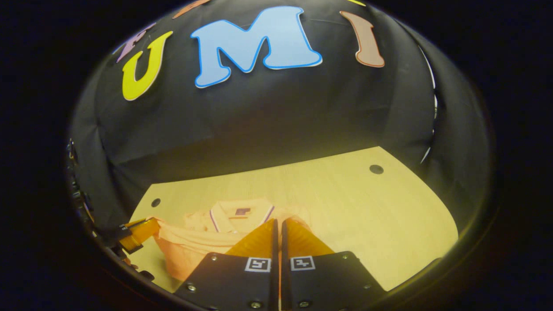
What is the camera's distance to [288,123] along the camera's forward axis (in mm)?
410

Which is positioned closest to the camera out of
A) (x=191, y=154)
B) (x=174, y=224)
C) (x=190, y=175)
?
(x=174, y=224)

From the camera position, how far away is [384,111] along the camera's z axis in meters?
0.407

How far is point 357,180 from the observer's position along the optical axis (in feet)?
1.250

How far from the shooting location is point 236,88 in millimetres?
331

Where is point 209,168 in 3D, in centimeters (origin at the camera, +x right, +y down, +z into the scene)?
(-24.6, 5.2, 47.5)

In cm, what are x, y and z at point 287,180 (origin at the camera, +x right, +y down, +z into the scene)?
(3.5, 8.7, 43.5)

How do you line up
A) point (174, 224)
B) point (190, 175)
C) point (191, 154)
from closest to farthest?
point (174, 224) → point (191, 154) → point (190, 175)

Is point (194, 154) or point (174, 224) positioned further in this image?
point (194, 154)

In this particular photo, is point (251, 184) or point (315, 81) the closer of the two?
point (315, 81)

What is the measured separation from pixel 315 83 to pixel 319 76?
2.7 centimetres

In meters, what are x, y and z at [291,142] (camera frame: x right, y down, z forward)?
(0.048, -0.047, 0.455)

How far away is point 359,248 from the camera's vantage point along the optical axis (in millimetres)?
194

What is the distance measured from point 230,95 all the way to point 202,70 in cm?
13.2

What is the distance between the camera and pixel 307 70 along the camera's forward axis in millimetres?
315

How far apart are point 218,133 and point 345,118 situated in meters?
0.411

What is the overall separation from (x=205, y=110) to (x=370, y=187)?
1.813ft

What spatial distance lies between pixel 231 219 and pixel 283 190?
175 millimetres

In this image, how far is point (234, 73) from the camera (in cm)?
30.5

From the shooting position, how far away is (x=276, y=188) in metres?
0.409

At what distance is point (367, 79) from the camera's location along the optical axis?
0.326 m

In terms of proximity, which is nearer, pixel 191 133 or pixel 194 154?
pixel 191 133

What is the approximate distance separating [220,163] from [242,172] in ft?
0.294
